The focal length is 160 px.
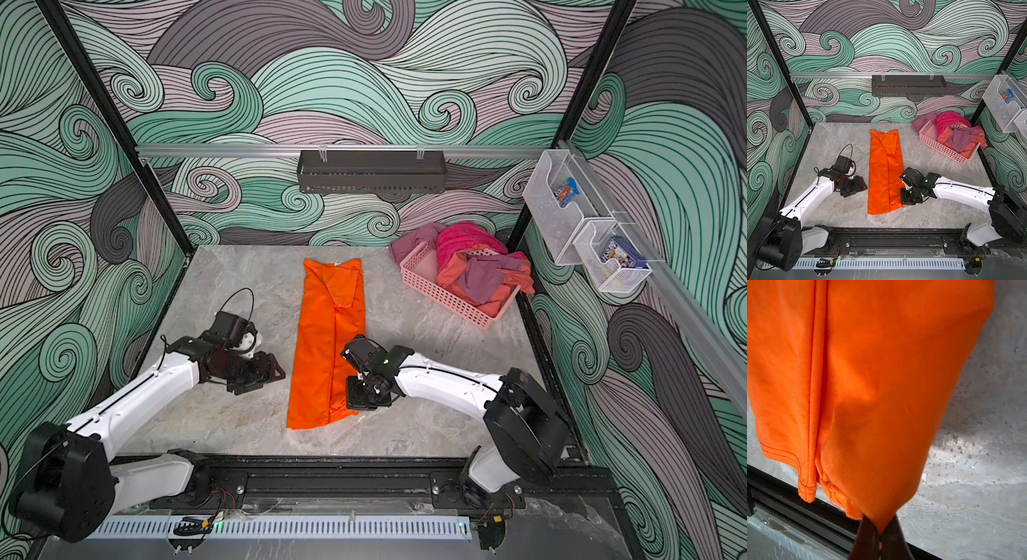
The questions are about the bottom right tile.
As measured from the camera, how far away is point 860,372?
102 mm

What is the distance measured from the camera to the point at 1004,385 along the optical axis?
100mm

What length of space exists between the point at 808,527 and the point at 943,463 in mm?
220

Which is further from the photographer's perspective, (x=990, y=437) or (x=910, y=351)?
(x=990, y=437)

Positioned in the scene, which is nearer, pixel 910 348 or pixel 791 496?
pixel 910 348

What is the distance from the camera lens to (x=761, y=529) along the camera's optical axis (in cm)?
26.7

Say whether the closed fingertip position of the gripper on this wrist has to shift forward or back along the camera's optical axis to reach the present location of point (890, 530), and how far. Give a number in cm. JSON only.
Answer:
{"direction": "back", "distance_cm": 2.5}

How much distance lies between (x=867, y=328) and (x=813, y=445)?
0.308ft

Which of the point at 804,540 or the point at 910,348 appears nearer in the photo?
the point at 910,348

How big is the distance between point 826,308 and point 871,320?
3.3cm

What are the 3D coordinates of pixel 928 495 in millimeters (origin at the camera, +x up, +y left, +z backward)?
(-62, -36, -144)

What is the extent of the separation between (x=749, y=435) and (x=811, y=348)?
0.176 m

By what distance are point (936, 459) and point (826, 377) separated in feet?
0.340

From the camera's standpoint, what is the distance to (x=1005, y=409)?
10.5 cm

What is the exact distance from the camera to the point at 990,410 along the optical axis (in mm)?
107

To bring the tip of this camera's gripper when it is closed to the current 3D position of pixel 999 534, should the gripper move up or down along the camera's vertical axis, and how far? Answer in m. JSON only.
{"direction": "down", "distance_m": 0.038}

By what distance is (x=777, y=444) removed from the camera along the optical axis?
156mm

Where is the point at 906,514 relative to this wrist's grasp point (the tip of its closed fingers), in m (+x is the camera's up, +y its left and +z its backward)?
(-0.038, -0.024, -0.064)

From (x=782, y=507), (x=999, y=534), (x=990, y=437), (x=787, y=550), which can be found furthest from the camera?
(x=787, y=550)

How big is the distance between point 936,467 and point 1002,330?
9.6 cm

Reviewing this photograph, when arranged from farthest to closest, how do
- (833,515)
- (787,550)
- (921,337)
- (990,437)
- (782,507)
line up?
(787,550)
(782,507)
(833,515)
(990,437)
(921,337)

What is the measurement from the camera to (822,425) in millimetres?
125

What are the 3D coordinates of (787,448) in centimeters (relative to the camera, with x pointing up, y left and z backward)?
(-2.6, 10.1, -15.2)

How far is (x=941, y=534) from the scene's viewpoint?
155 millimetres

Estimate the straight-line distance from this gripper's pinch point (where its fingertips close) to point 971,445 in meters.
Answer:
0.077

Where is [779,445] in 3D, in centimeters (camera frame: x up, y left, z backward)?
(-2.4, 11.2, -15.5)

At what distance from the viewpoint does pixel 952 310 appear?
83mm
